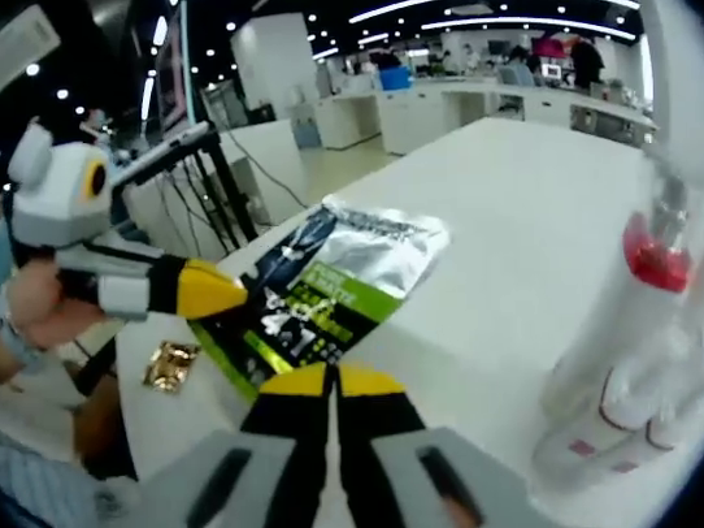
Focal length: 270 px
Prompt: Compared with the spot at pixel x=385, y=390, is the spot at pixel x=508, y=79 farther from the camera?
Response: Yes

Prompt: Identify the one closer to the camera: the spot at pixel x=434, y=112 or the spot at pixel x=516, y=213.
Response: The spot at pixel x=516, y=213

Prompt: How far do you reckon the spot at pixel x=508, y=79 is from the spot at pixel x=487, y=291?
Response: 130.9 inches

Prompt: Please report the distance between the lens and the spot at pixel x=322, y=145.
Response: 138.7 inches

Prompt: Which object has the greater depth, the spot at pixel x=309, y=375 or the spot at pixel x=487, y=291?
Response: The spot at pixel x=487, y=291

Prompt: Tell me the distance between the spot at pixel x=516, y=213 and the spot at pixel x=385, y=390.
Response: 13.1 inches

